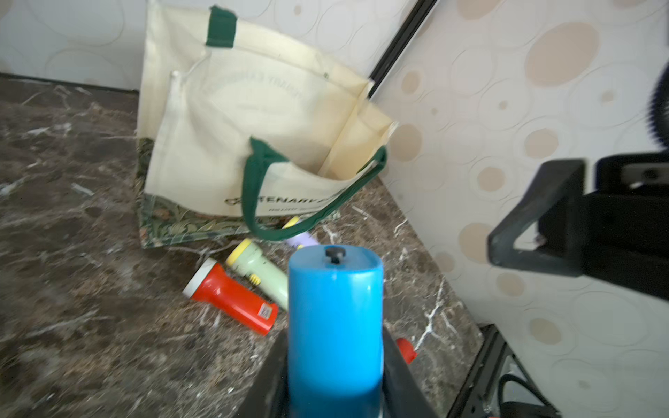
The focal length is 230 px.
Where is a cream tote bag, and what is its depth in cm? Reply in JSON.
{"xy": [266, 125], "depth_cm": 40.8}
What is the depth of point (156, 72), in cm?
23.5
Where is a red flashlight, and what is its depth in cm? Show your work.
Pixel: (212, 288)
Opposite edges: (194, 274), (270, 328)
Apparent span = √((270 − 194)² + (328 − 274)²) = 93 px
Real span ≈ 11.4 cm
Depth = focal length × real span ÷ apparent span = 230 × 11.4 ÷ 93 = 28.2 cm
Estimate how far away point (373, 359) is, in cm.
6.4
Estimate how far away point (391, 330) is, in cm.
43.6
